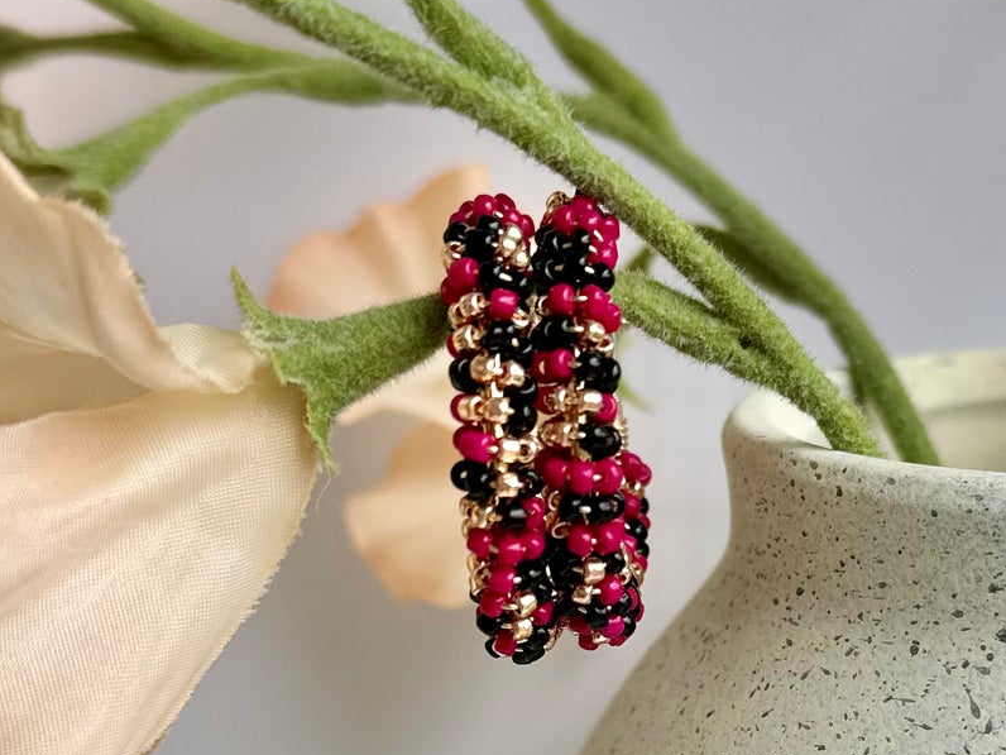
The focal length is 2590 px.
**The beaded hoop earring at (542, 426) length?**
4.5 cm

